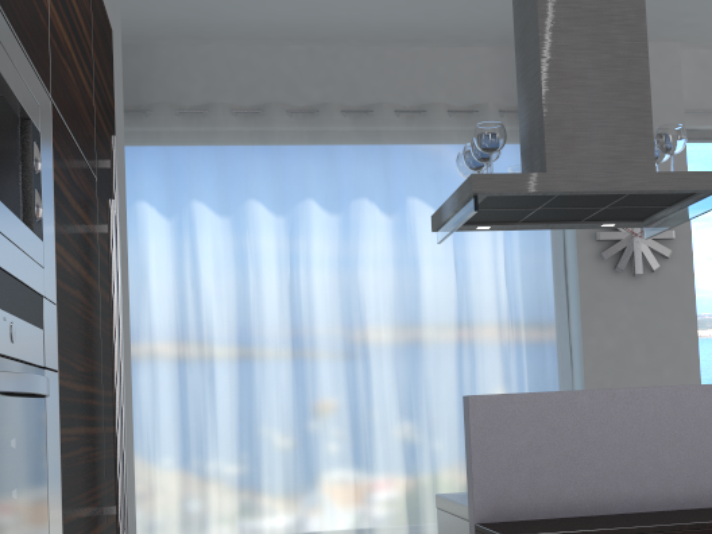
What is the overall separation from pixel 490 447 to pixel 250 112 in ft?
11.8

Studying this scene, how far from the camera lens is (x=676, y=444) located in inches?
166

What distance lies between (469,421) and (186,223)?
11.0ft

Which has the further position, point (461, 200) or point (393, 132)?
point (393, 132)

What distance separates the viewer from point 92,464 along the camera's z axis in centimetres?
287

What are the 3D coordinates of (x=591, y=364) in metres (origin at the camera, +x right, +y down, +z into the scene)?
(1.43, 0.59, 7.15)

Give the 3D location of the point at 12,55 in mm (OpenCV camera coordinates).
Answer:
(-554, -341, 2025)

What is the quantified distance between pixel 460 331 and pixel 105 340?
4068 mm

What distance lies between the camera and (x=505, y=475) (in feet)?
13.6

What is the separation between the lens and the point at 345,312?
7.10 metres

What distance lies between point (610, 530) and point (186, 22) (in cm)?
429

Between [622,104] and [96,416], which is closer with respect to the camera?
[96,416]

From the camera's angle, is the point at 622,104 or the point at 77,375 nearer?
the point at 77,375

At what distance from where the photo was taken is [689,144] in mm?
7690

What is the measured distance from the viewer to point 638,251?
7.21 m

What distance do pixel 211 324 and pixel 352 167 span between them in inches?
49.5

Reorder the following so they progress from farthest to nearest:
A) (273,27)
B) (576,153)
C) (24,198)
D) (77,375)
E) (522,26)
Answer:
(273,27), (522,26), (576,153), (77,375), (24,198)

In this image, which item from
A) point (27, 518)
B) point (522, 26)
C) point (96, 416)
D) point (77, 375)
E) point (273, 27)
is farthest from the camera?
point (273, 27)

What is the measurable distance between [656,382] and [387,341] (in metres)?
1.67

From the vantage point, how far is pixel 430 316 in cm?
719

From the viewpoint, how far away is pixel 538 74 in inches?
175

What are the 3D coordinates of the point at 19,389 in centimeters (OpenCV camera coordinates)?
(-50, 18, 184)

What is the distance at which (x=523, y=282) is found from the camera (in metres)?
7.29
